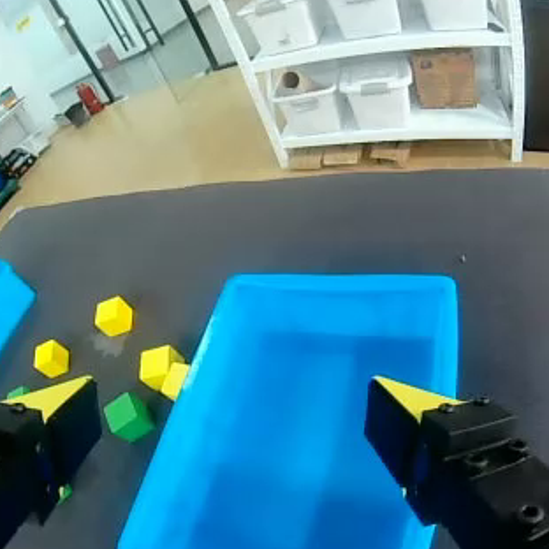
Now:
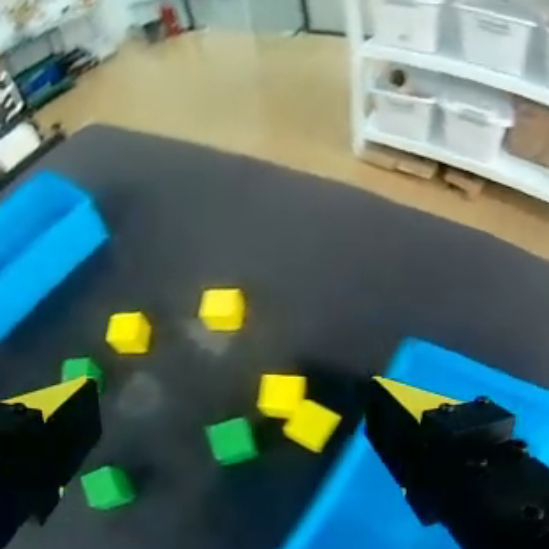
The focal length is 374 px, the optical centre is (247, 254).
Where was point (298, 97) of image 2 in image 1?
[220, 133]
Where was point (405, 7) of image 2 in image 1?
[277, 13]
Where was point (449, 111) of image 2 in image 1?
[351, 92]
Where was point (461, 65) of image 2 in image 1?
[345, 45]
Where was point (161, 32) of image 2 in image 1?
[85, 112]
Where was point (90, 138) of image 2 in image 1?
[20, 221]
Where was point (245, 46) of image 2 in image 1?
[163, 101]
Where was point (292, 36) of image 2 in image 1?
[204, 78]
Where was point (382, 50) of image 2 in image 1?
[270, 60]
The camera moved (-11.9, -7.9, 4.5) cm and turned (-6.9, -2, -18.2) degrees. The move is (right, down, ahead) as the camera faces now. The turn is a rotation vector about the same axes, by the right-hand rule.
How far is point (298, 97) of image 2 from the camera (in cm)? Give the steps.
In image 1: (220, 133)
Lens distortion: too large to triangulate
Estimated depth ≈ 216.2 cm
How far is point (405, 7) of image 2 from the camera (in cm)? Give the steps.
In image 1: (277, 13)
Lens distortion: too large to triangulate
Estimated depth ≈ 102.8 cm
